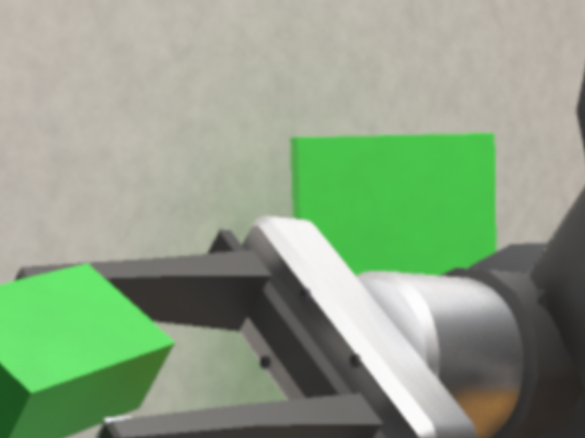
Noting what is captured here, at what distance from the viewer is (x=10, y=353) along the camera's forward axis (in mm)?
350

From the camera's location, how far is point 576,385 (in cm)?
48.2

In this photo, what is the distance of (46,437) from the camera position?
364 millimetres

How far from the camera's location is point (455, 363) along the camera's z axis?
0.443 metres

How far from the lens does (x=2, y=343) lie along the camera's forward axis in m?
0.352
